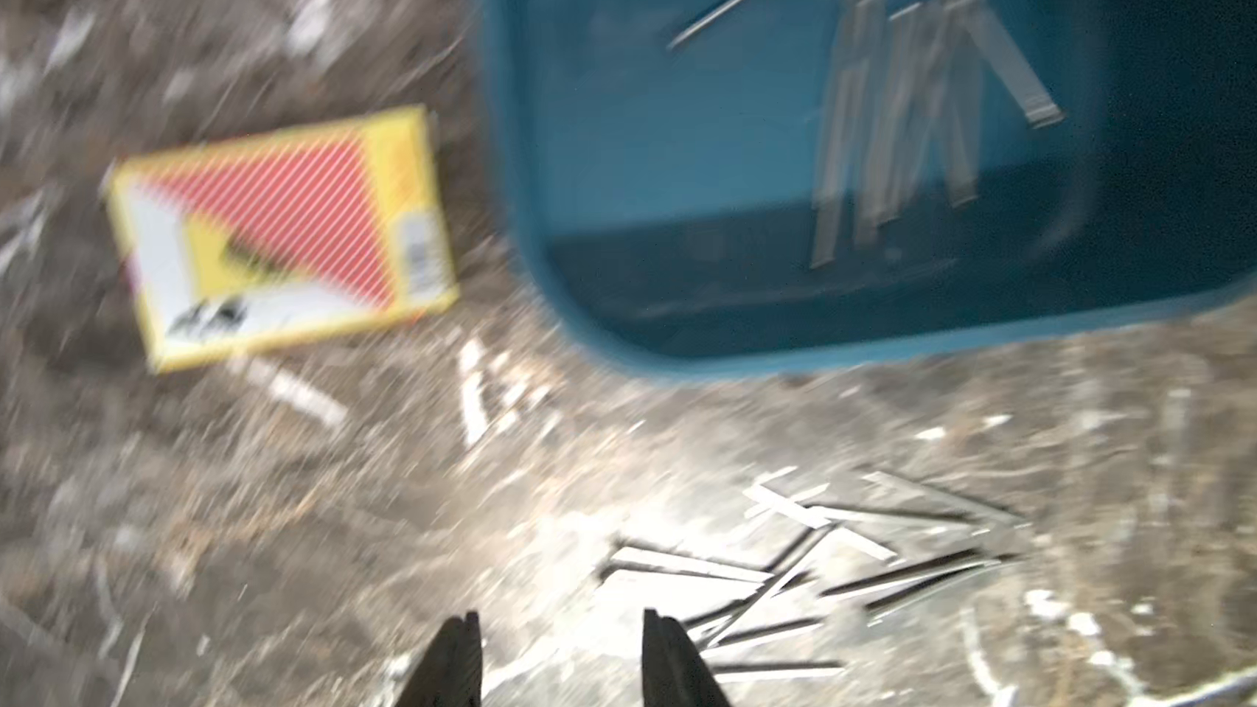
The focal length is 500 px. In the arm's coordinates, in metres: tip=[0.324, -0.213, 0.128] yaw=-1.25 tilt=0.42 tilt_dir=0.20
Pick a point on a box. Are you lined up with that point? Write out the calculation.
Box: at (279, 237)
Going straight down, the gripper lands at: (551, 472)
Error right in the image ≈ -0.096 m
Error up in the image ≈ 0.087 m
Image right, in the arm's axes = (cos(yaw), sin(yaw)) = (cos(-1.25), sin(-1.25)) = (0.315, -0.949)
Image up, in the arm's axes = (-sin(yaw), cos(yaw)) = (0.949, 0.315)
Move = error right × image right + error up × image up = -0.096 × (0.315, -0.949) + 0.087 × (0.949, 0.315) = (0.052, 0.119) m
Target = tip + move = (0.324, -0.213) + (0.052, 0.119) = (0.376, -0.094) m
Length of the move = √(0.052² + 0.119²) = 0.130 m
Lined up (within 0.02 m)? 0.130 ≥ 0.02, so no
